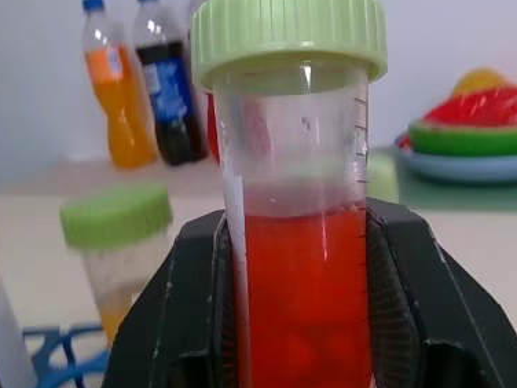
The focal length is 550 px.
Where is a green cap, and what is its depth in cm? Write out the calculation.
Pixel: (132, 212)
Edge pixels: (65, 235), (168, 199)
Apparent size = sqrt((168 - 65)**2 + (235 - 199)**2) = 109 px
Real size ~ 3.4 cm
Depth = focal length * real size / apparent size = 550 * 3.4 / 109 = 17.2 cm
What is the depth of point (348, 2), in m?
0.08
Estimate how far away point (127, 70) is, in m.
0.78
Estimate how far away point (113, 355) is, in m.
0.07
